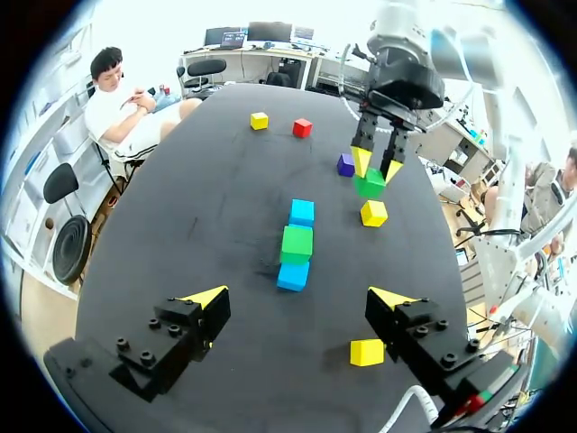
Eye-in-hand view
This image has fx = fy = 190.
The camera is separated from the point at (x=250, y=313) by 0.20 meters.
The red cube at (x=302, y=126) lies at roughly 0.38 meters from the camera.
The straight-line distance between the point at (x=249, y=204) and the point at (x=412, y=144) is 2.14 meters.
